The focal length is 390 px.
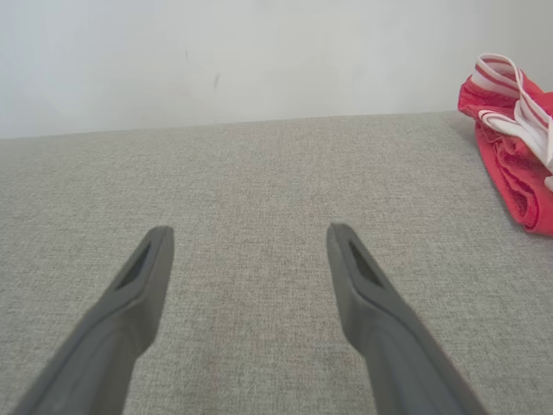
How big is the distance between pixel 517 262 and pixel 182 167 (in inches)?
8.36

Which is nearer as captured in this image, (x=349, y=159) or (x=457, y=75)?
(x=349, y=159)

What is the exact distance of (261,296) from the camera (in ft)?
0.559

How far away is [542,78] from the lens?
0.476 m

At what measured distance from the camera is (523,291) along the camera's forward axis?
0.539ft

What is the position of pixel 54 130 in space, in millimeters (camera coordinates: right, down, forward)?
(-322, -113, 554)

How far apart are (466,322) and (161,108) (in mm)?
478

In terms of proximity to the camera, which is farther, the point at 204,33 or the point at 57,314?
the point at 204,33

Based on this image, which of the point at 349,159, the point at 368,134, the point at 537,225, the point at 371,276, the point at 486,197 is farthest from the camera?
the point at 368,134

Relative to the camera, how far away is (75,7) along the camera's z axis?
0.469 metres

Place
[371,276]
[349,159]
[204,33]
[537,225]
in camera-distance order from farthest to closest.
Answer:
[204,33], [349,159], [537,225], [371,276]

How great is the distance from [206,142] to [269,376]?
22.7cm

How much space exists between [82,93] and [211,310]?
47.5cm

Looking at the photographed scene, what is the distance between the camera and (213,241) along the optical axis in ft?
0.664

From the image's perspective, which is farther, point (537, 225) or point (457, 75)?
point (457, 75)

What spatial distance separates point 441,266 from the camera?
17.9 centimetres

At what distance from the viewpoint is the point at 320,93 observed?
1.658 feet

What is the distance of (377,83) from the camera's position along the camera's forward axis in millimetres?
493

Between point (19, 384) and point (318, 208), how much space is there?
0.533 feet

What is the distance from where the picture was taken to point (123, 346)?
2.96 inches

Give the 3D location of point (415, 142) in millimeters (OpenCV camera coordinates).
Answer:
(105, -49, 294)

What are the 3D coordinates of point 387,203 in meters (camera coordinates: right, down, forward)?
(0.064, -0.003, 0.223)

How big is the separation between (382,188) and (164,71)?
378 millimetres
